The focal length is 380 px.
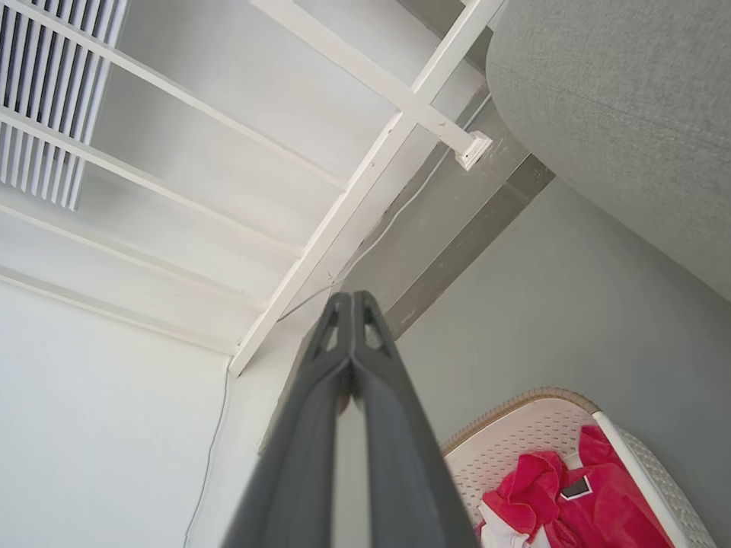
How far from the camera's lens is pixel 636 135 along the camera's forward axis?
0.716 ft

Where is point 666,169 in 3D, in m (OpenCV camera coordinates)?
(0.160, -0.056, 0.206)

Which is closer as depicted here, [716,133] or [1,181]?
[716,133]

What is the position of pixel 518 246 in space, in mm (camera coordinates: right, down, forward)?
(266, -48, 671)

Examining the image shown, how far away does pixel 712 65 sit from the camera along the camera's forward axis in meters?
0.170

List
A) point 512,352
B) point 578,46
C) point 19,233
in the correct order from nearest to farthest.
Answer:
point 578,46
point 512,352
point 19,233

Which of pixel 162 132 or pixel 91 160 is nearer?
pixel 91 160

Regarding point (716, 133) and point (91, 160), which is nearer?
point (716, 133)

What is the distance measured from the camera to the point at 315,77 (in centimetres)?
85.7

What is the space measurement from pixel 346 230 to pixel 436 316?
415 millimetres

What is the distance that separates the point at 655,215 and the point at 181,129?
95.3 centimetres

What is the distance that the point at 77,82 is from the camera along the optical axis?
0.625 meters

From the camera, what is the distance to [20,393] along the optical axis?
2.617 feet

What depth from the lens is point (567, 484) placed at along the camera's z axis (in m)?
0.420

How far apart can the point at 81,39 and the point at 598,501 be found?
94.8 cm

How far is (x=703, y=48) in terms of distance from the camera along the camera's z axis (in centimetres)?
17.5

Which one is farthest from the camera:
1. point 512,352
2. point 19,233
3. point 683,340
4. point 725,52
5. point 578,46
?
point 19,233

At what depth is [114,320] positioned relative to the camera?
0.907m

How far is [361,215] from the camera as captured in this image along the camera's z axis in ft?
3.453

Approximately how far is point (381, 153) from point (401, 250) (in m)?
0.228

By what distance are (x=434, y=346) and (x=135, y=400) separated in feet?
2.536

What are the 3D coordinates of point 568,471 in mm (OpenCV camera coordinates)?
(227, 221, 429)

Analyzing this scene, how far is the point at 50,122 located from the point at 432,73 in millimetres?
721
